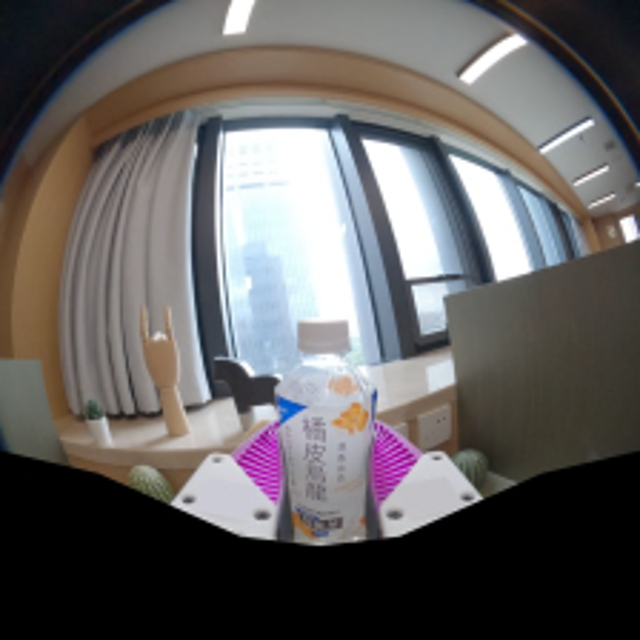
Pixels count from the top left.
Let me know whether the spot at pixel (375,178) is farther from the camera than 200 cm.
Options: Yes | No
No
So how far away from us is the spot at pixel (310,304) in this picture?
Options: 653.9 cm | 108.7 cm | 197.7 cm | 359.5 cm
108.7 cm
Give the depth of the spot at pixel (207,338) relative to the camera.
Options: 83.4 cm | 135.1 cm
83.4 cm
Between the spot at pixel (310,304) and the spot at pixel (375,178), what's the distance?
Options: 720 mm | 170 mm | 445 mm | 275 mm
720 mm
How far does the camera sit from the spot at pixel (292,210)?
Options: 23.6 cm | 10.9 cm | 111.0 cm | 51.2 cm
111.0 cm
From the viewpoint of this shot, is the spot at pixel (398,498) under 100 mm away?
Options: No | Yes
Yes
